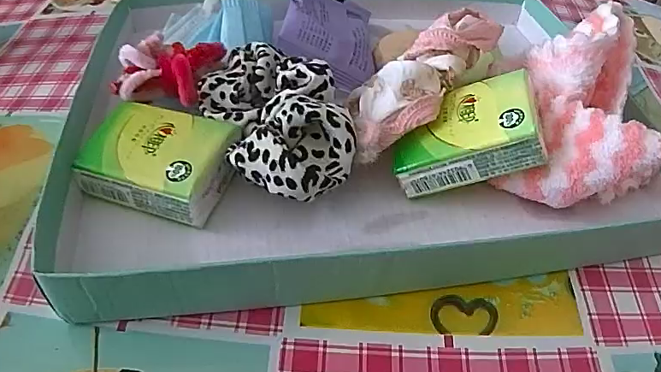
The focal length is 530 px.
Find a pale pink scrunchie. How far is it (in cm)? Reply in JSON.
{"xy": [404, 94], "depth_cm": 21.8}
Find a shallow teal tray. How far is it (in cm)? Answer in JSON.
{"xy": [105, 275], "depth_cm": 15.8}
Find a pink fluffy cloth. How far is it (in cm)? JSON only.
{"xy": [604, 156], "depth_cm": 19.4}
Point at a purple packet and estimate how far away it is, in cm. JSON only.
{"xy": [323, 25], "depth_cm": 28.5}
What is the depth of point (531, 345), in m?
0.194
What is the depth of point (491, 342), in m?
0.194
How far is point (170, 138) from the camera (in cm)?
20.9
